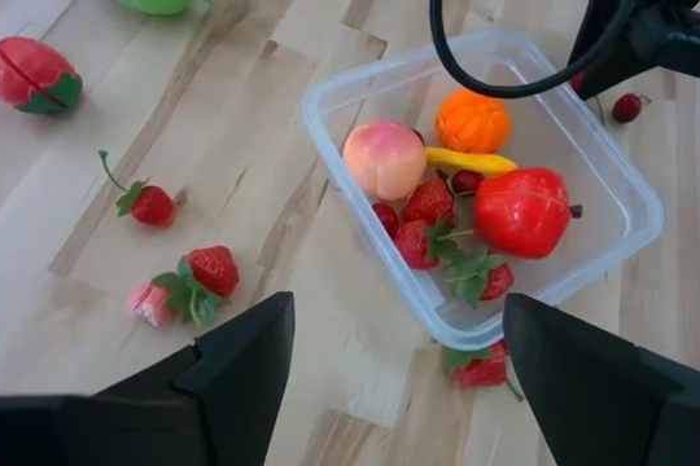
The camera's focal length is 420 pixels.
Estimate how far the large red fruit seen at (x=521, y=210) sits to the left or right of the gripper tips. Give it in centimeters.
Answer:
right by 8.6 centimetres
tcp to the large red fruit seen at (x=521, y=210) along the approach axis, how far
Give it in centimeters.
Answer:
approx. 14.9 centimetres
